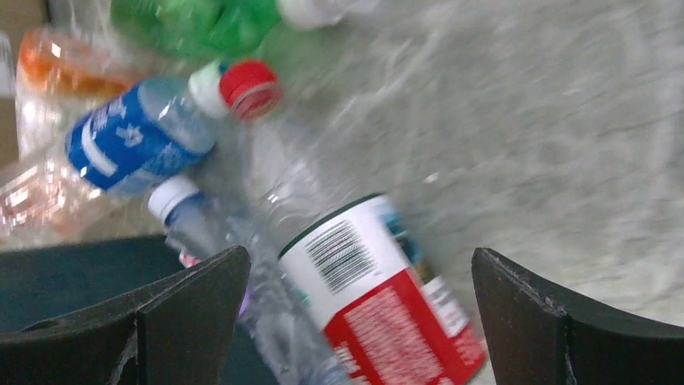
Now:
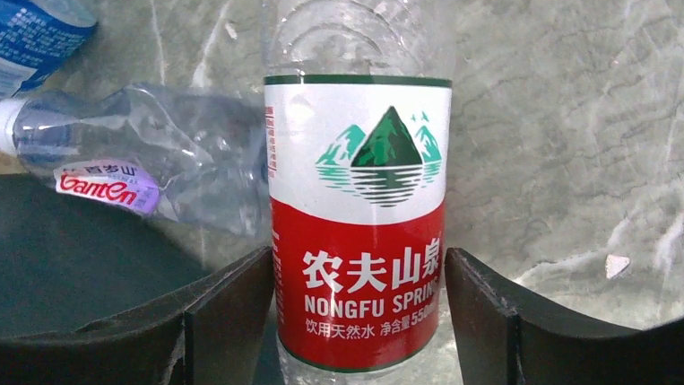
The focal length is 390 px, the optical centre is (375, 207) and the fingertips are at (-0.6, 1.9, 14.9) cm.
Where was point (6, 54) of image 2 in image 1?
[151, 169]
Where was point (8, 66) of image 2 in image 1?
[150, 176]
